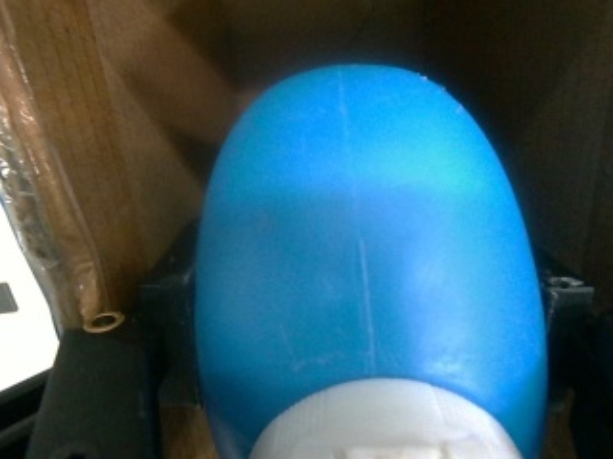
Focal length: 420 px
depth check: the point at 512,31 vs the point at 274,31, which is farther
the point at 274,31

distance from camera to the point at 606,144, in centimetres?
8.1 centimeters

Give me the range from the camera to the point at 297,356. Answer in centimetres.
7.0 centimeters

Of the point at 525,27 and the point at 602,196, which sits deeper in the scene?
the point at 525,27

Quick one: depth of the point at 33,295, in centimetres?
26.7 centimeters

